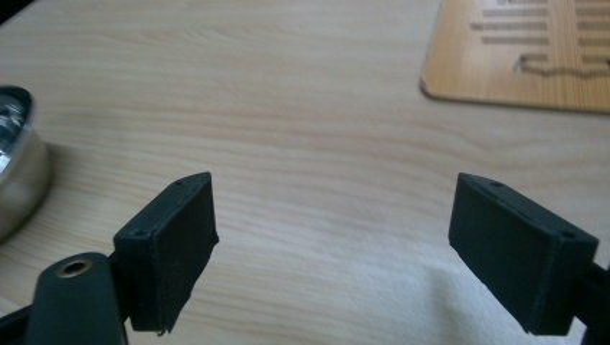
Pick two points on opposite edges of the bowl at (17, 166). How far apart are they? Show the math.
Real size ≈ 8.3 cm
Opposite edges: (25, 89), (25, 220)
Apparent size = 220 − 89 = 131 px
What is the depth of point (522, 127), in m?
0.156
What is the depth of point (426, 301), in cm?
12.1
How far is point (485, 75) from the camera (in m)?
0.177
